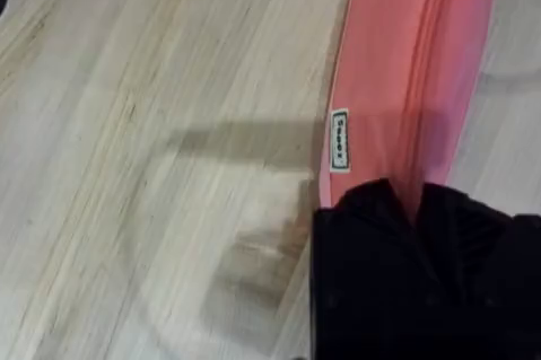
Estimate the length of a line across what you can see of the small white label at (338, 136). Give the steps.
Physical span: about 3.3 cm
Opposite edges: (338, 110), (339, 173)
Span in the image = sqrt((339 - 338)^2 + (173 - 110)^2) = 63 px
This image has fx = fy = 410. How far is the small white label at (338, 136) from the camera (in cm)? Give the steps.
Distance from the camera = focal length * physical span / span in the image = 410 * 3.3 / 63 = 21.5 cm
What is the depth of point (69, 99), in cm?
28.2
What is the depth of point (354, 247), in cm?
14.3
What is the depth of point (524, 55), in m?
0.29
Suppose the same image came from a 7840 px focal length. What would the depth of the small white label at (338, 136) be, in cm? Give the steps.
Distance from the camera = focal length * physical span / span in the image = 7840 * 3.3 / 63 = 410.7 cm
